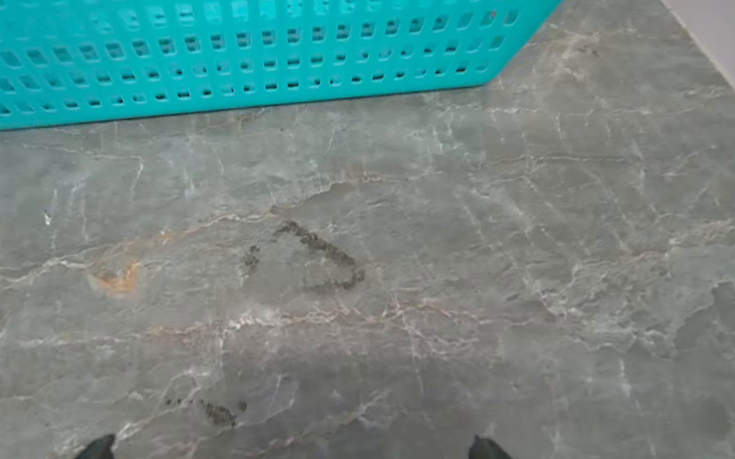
The 3D distance between the point at (452, 281) and the teal perforated basket seen at (173, 38) comes to 0.142 m.
The picture puts the teal perforated basket seen at (173, 38) at a depth of 0.150 m.
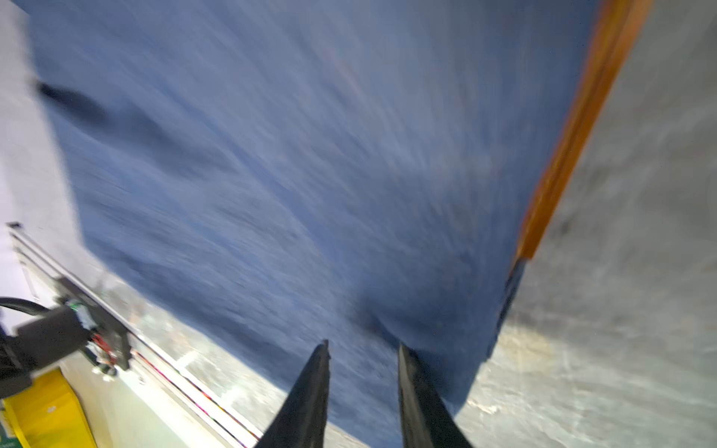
The 3D distance between the point at (584, 332) and the point at (539, 251) comes to 0.034 m.
The picture puts the point at (539, 251) at a depth of 0.094 m.
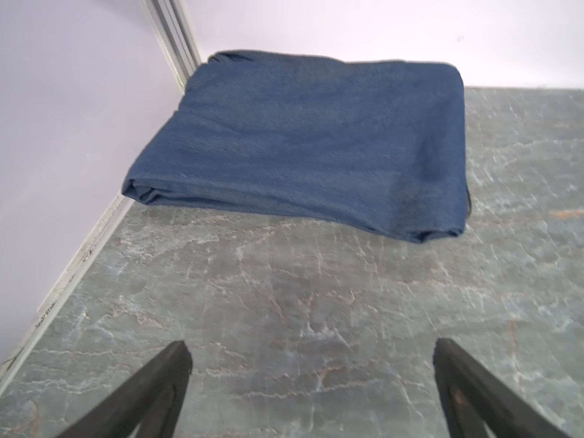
The 3D distance between the point at (257, 135) and the trousers seen at (312, 144) comes to 0.061 m.
The picture puts the point at (326, 91) at a depth of 0.293 m.
